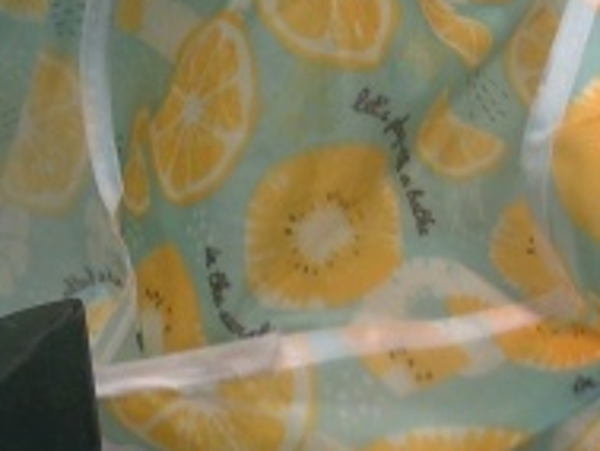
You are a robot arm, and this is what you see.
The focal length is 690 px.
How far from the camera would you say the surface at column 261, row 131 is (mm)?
172

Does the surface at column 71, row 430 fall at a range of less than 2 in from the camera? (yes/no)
No.

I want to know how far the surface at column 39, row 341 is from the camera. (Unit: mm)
78

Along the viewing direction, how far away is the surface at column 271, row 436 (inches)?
5.9

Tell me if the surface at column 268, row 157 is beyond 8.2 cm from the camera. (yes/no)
Yes.

